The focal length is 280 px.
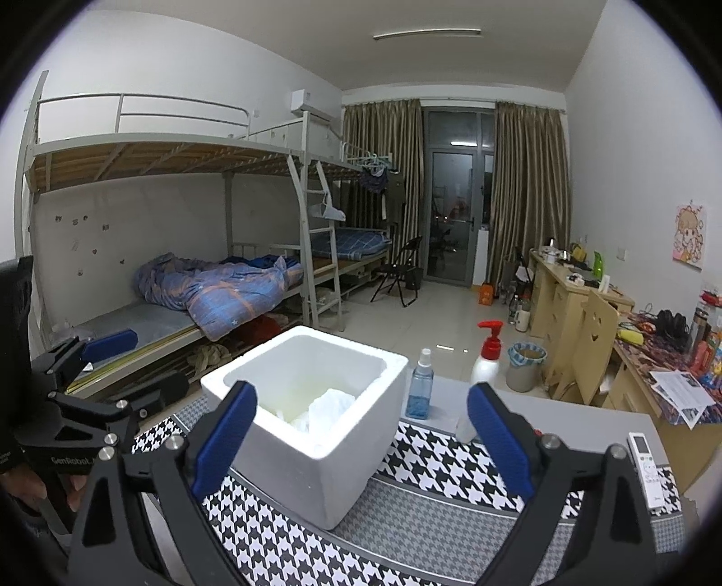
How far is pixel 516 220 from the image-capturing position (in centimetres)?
308.4

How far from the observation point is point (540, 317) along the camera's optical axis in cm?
223.5

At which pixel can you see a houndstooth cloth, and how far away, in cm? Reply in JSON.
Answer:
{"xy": [432, 455], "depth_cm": 36.1}

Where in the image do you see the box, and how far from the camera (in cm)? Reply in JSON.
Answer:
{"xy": [316, 428], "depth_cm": 30.6}

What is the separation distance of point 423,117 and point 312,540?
14.340 ft

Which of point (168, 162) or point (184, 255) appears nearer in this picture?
point (168, 162)

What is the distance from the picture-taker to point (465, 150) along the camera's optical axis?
3.25m

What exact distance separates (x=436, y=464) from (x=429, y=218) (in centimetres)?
384.6

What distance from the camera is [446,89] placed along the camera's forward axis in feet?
9.47

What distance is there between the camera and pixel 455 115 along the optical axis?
3109 millimetres

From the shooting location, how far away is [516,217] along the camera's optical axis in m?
3.08

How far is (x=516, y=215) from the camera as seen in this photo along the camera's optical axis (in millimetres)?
3074

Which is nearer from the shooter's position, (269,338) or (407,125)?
(269,338)

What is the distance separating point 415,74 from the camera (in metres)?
2.80

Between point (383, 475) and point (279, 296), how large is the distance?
146.5 centimetres

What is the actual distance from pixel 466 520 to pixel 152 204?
8.306ft

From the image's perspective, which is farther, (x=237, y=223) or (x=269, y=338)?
(x=237, y=223)

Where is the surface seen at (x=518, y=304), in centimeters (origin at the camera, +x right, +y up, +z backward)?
(166.2, 3.3, -261.2)

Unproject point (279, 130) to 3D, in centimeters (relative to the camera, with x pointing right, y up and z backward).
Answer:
(-96.6, 207.0, -266.8)
